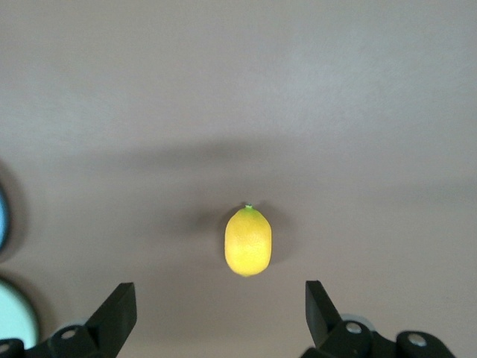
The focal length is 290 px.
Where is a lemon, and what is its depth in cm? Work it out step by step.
Pixel: (247, 230)
Edge pixels: (248, 204), (248, 276)
Size in pixels = 276 - 204 = 72 px
True size: about 9.0 cm
Depth = focal length * true size / size in pixels = 290 * 9.0 / 72 = 36.2 cm
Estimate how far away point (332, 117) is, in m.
0.35
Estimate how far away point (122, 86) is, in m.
0.37
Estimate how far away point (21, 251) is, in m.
0.45
